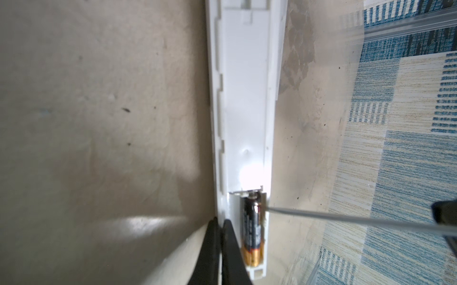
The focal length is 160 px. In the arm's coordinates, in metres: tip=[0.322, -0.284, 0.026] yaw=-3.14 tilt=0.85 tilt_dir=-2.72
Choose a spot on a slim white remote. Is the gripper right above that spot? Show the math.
Slim white remote: pixel (244, 98)
Where the gripper would land: (204, 220)
Offset right in the image ≈ 0.005 m
Offset up in the image ≈ 0.070 m
Image right, in the arm's axes = (cos(yaw), sin(yaw)) = (cos(-3.14), sin(-3.14)) = (-1.000, -0.002)
Image up, in the arm's axes = (-sin(yaw), cos(yaw)) = (0.002, -1.000)
Move = offset right × image right + offset up × image up = 0.005 × (-1.000, -0.002) + 0.070 × (0.002, -1.000) = (-0.005, -0.070) m
Goal = tip + move = (0.322, -0.284) + (-0.005, -0.070) = (0.317, -0.354) m
Distance to move = √((-0.005)² + (-0.070)²) = 0.070 m
Lined up (within 0.02 m)? 0.070 ≥ 0.02, so no
